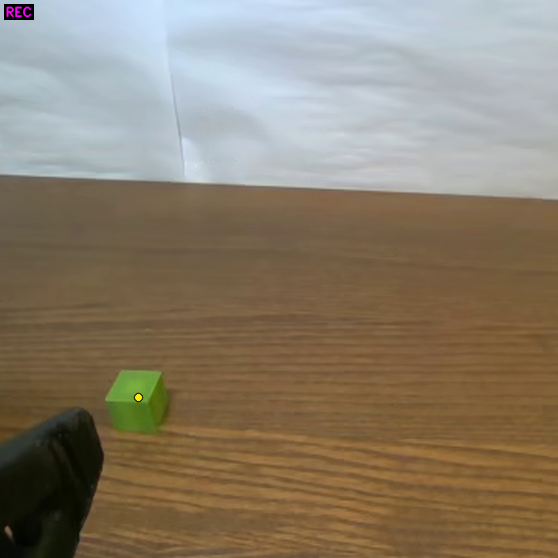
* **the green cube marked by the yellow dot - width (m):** 0.036
